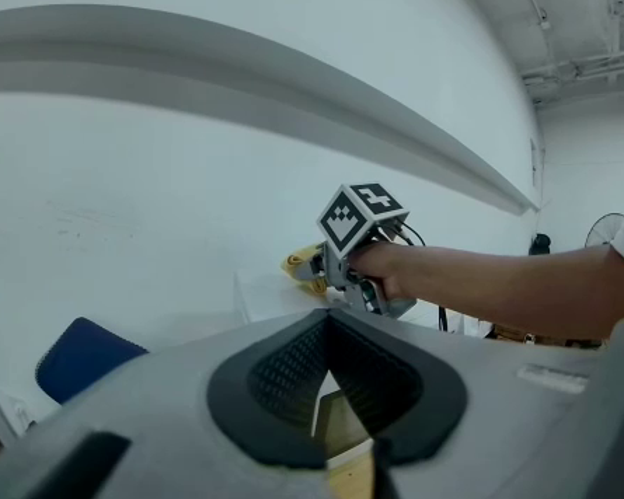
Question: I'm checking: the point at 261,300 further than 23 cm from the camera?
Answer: yep

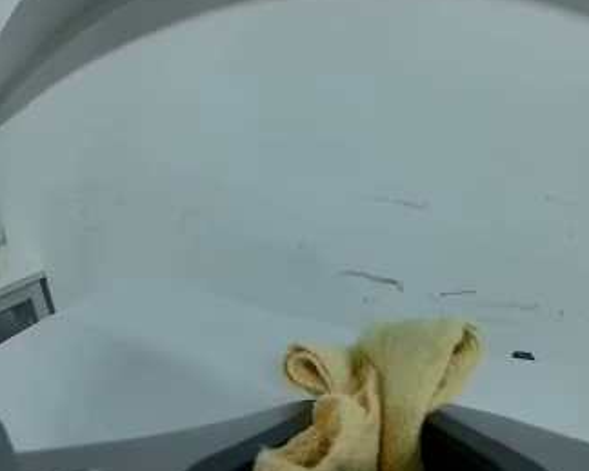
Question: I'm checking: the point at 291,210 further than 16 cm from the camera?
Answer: yep

